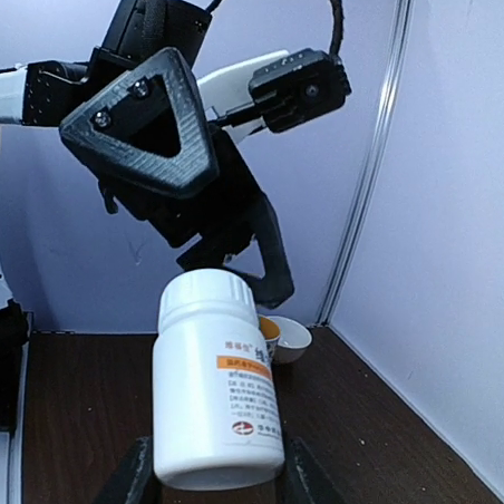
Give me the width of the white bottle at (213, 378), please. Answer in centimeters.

3.0 cm

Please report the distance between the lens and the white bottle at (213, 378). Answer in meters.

0.083 m

